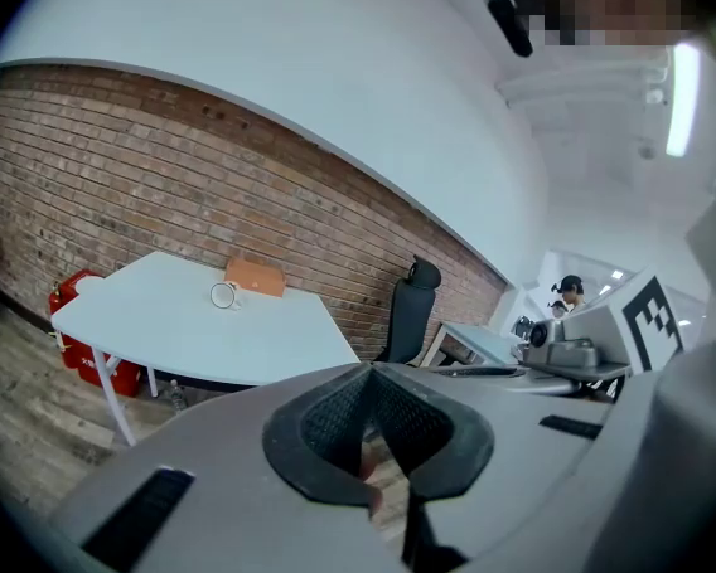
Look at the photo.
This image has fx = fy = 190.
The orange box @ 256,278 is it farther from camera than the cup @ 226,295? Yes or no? yes
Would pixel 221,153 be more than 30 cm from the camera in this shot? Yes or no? yes
